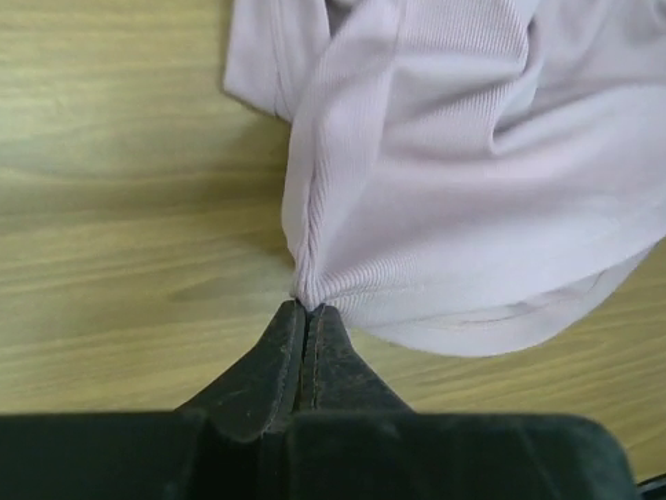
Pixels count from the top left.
Question: How far into the scene is pixel (277, 164), counting from the camera, in inches? No need to be exact. Just the number.
Answer: 10

Question: Quick one: depth of pixel (663, 292), in inches? No need to be exact. Just the number.
Answer: 14

Question: Is the ribbed cloth seen at (467, 165) more remote from the camera than pixel (545, 320)?
Answer: no

Question: What depth does the camera see pixel (164, 384) at, in inches? No need to be exact. Just the number.
Answer: 10

Question: Determine whether pixel (568, 14) is positioned at a distance of less than 6 inches from the camera.
Answer: no

